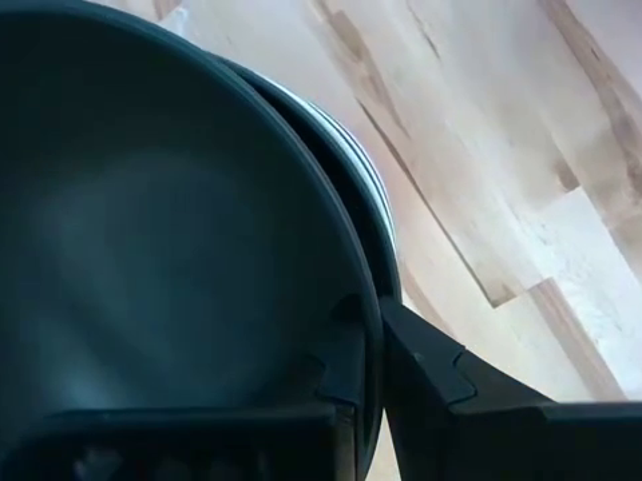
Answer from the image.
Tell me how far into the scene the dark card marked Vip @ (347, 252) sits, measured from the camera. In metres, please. No dark card marked Vip in view, so I can't say.
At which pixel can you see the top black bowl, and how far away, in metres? (113, 241), 0.138 m
